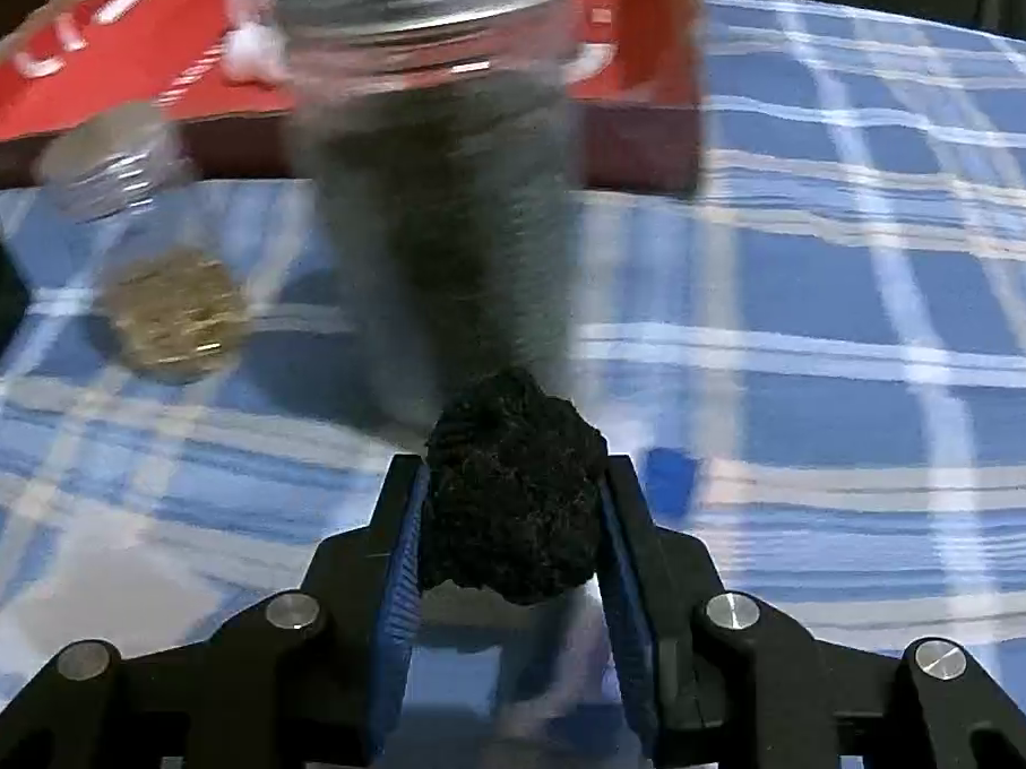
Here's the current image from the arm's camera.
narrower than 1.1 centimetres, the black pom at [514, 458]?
Nope
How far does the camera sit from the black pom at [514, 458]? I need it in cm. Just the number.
10.6
